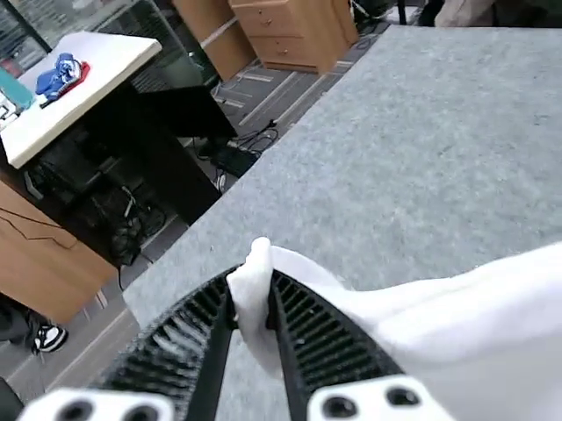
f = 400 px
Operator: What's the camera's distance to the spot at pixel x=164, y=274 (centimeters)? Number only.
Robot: 56.7
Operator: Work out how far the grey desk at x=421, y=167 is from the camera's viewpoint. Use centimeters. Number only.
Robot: 43.1
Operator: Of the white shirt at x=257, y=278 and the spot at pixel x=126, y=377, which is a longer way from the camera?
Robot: white shirt at x=257, y=278
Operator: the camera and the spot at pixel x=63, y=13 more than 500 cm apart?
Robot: nope
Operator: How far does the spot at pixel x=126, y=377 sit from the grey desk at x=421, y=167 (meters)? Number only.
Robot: 0.404
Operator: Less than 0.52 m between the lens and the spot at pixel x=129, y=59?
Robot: nope
